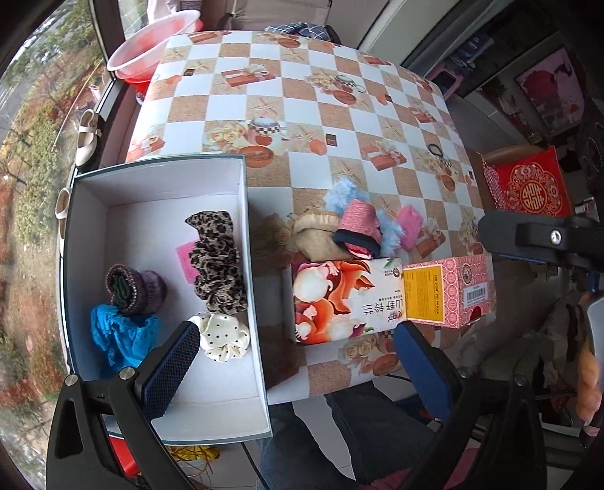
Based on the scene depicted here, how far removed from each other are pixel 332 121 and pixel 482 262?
33.3 centimetres

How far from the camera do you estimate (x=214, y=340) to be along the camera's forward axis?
0.212m

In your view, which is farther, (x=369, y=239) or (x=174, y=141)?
(x=174, y=141)

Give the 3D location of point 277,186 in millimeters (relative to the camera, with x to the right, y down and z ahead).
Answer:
(-27, -102, 319)

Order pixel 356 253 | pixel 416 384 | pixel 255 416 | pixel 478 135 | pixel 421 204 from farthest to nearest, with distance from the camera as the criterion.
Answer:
pixel 478 135 > pixel 421 204 > pixel 356 253 > pixel 255 416 > pixel 416 384

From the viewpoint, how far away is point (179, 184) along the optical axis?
9.67 inches

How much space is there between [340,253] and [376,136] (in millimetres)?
272

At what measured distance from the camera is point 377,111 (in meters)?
0.400

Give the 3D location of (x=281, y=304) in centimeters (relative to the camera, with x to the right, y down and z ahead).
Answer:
(-2.0, 6.2, 29.9)

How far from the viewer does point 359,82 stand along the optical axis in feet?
1.328

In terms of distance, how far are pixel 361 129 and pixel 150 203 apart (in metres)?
0.381

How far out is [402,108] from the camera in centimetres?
42.8

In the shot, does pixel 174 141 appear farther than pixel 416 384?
Yes

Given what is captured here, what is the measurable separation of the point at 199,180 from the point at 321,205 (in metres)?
0.174

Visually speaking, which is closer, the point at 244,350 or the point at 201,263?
the point at 201,263

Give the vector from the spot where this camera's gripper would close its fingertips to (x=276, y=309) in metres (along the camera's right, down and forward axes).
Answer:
(-0.025, 0.033, 0.166)

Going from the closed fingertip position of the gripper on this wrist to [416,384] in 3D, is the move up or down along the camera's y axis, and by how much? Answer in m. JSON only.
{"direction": "down", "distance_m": 0.019}

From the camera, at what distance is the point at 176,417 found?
20.1 centimetres

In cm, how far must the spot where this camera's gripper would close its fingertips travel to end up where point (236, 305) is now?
11.1

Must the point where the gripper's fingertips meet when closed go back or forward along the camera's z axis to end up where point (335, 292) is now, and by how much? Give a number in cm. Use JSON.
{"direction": "forward", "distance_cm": 11.9}

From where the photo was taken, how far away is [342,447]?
0.868 m

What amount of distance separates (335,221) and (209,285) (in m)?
0.173

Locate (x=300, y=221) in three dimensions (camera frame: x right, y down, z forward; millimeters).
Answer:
(5, -45, 291)

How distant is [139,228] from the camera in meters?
0.256

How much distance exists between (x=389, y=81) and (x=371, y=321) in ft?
1.896

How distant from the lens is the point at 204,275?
0.195 metres

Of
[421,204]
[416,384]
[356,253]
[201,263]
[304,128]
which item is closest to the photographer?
[416,384]
